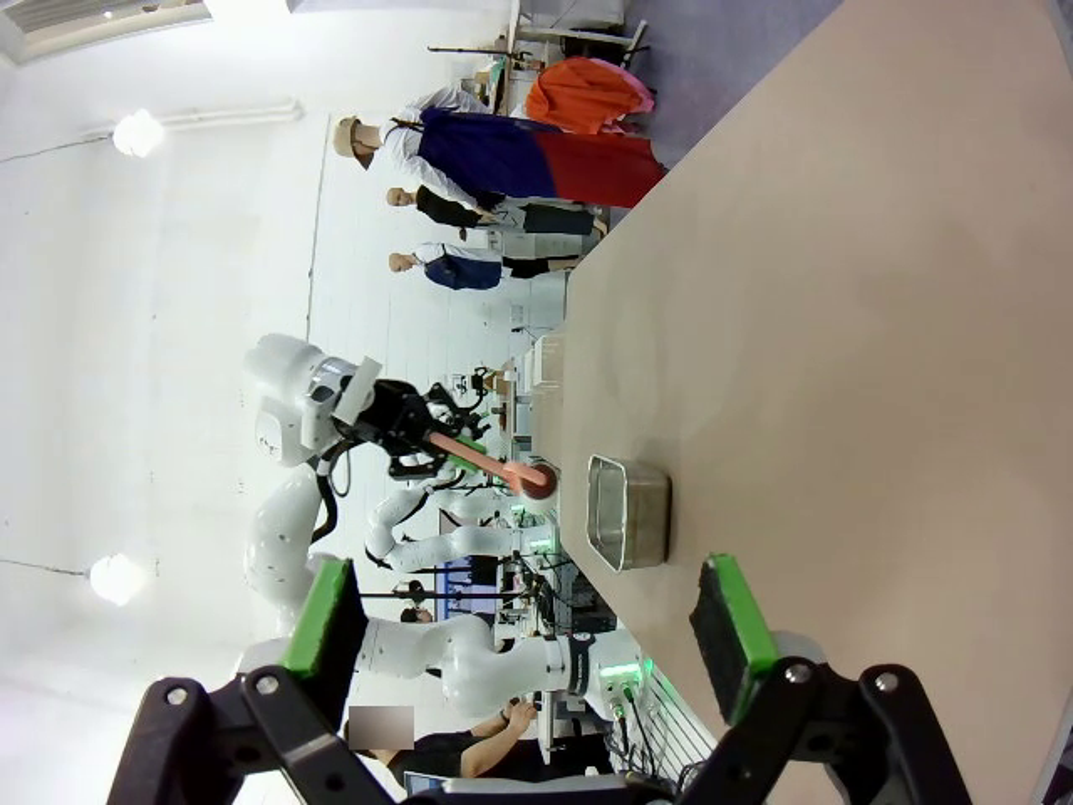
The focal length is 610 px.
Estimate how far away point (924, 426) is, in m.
0.287
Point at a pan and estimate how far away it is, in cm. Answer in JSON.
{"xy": [629, 514], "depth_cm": 64.2}
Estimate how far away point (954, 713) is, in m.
0.233
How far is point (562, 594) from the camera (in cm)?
220.5
